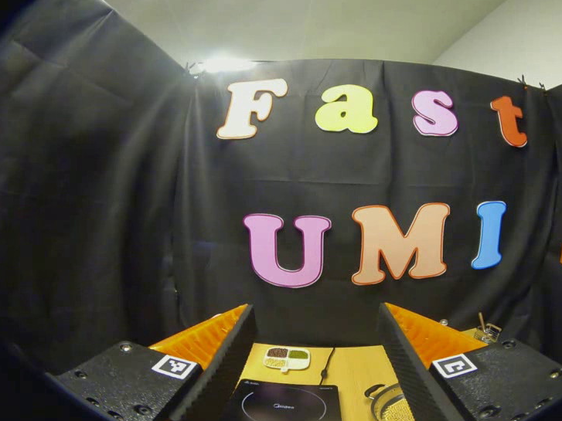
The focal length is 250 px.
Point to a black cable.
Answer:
(323, 367)

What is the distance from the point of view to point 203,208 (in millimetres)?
895

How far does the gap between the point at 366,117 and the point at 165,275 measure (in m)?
1.01

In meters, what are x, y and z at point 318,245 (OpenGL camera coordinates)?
(0.117, -0.128, -0.780)

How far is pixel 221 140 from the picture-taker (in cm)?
90.8

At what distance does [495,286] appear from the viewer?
0.65 m

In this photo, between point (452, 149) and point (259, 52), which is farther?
point (259, 52)

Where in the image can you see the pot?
(390, 409)

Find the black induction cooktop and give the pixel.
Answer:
(280, 413)

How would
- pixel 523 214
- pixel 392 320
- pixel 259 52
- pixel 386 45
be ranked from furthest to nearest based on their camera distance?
pixel 259 52 → pixel 386 45 → pixel 523 214 → pixel 392 320

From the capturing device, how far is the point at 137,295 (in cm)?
71.2

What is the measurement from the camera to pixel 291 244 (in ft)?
2.66

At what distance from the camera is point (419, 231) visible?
0.71m

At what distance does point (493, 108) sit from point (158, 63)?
141.9cm

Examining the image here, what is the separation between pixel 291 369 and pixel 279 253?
1.520ft

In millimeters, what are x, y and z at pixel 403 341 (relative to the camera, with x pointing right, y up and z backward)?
(58, -78, -98)

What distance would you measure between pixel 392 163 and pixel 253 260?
0.60 metres

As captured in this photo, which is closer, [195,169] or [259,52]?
[195,169]

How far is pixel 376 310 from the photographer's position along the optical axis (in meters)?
0.76

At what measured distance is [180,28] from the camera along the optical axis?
157.1 cm
